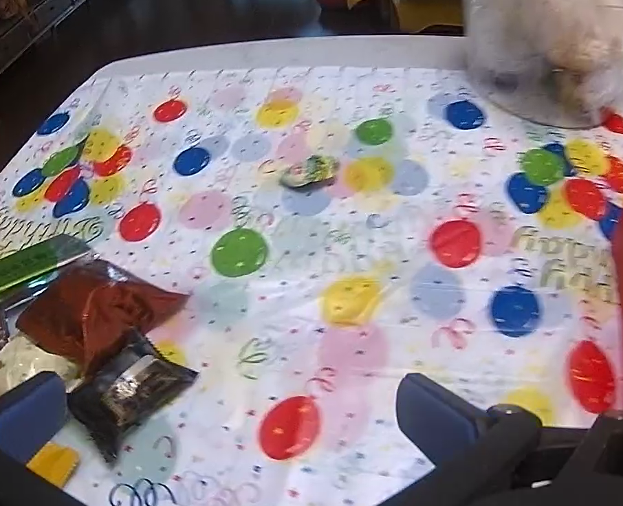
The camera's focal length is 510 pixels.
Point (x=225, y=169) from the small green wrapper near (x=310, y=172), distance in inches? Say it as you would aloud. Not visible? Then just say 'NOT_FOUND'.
four inches
